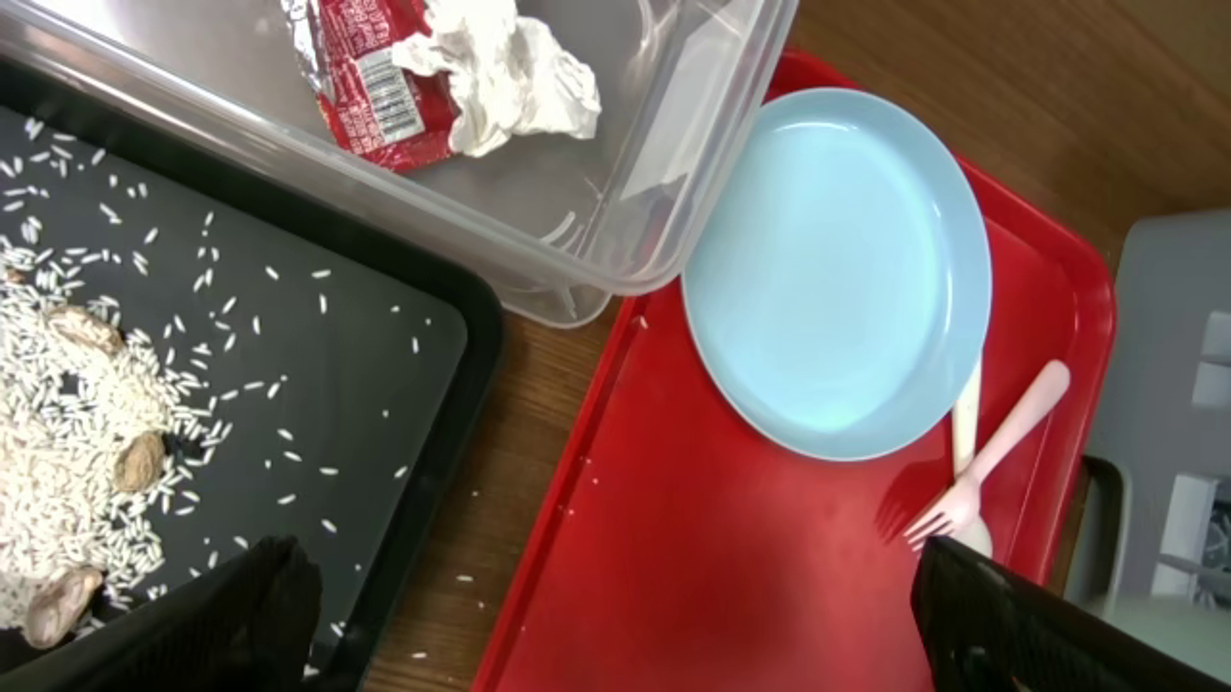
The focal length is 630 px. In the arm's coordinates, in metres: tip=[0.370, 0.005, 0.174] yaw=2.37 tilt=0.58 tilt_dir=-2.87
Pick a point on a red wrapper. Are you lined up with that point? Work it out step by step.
Red wrapper: pixel (391, 114)
Going straight down, the gripper lands at: (479, 440)
Offset right in the picture ≈ -0.039 m
Offset up in the picture ≈ 0.131 m
Picture right, in the arm's axes = (cos(yaw), sin(yaw)) = (cos(2.37), sin(2.37)) = (-0.717, 0.697)
Picture up, in the arm's axes = (-sin(yaw), cos(yaw)) = (-0.697, -0.717)
Move = offset right · picture right + offset up · picture up = -0.039 · (-0.717, 0.697) + 0.131 · (-0.697, -0.717) = (-0.063, -0.121) m
New position = tip + move = (0.370, 0.005) + (-0.063, -0.121) = (0.307, -0.116) m
Distance to move = √((-0.063)² + (-0.121)²) = 0.136 m
Lined up (within 0.02 m)? 0.136 ≥ 0.02, so no
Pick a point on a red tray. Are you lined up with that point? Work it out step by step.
Red tray: pixel (716, 573)
Going straight down, the gripper lands at: (479, 440)
Offset right in the picture ≈ 0.115 m
Offset up in the picture ≈ -0.068 m
Picture right, in the arm's axes = (cos(yaw), sin(yaw)) = (cos(2.37), sin(2.37)) = (-0.717, 0.697)
Picture up, in the arm's axes = (-sin(yaw), cos(yaw)) = (-0.697, -0.717)
Move = offset right · picture right + offset up · picture up = 0.115 · (-0.717, 0.697) + (-0.068) · (-0.697, -0.717) = (-0.035, 0.129) m
New position = tip + move = (0.370, 0.005) + (-0.035, 0.129) = (0.335, 0.134) m
Distance to move = √((-0.035)² + 0.129²) = 0.134 m
Lined up (within 0.02 m)? 0.134 ≥ 0.02, so no
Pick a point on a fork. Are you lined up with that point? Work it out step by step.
Fork: pixel (951, 512)
Going straight down, the gripper lands at: (479, 440)
Offset right in the picture ≈ 0.243 m
Offset up in the picture ≈ -0.042 m
Picture right, in the arm's axes = (cos(yaw), sin(yaw)) = (cos(2.37), sin(2.37)) = (-0.717, 0.697)
Picture up, in the arm's axes = (-sin(yaw), cos(yaw)) = (-0.697, -0.717)
Move = offset right · picture right + offset up · picture up = 0.243 · (-0.717, 0.697) + (-0.042) · (-0.697, -0.717) = (-0.145, 0.199) m
New position = tip + move = (0.370, 0.005) + (-0.145, 0.199) = (0.225, 0.204) m
Distance to move = √((-0.145)² + 0.199²) = 0.246 m
Lined up (within 0.02 m)? 0.246 ≥ 0.02, so no
